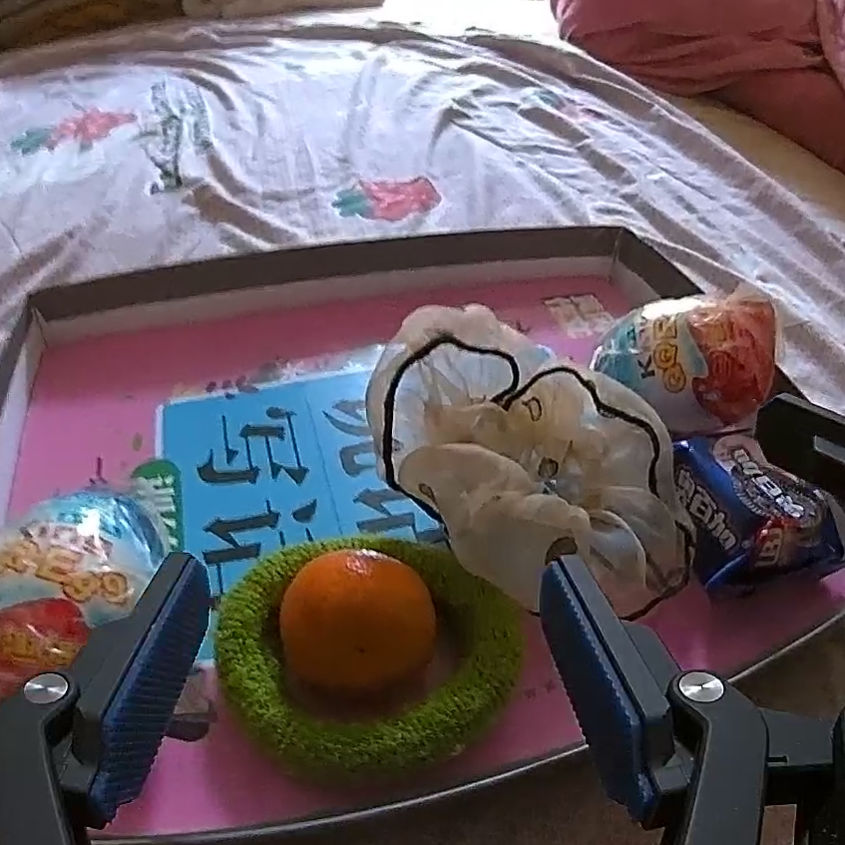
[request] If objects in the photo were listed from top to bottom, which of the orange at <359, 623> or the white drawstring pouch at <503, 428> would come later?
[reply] the orange
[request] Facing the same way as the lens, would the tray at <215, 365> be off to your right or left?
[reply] left
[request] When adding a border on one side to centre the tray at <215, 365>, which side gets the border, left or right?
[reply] left
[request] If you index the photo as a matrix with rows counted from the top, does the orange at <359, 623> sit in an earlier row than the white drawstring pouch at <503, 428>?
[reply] no
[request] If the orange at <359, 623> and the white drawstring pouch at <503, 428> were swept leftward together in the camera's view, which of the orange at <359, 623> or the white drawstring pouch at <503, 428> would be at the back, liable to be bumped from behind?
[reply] the white drawstring pouch
